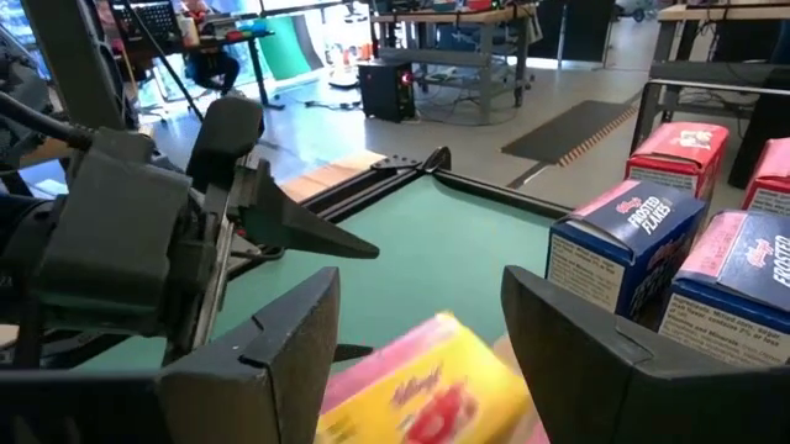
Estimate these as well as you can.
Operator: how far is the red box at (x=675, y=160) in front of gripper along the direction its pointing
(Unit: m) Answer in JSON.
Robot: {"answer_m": 0.140}
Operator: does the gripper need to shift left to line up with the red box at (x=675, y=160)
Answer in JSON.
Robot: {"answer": false}
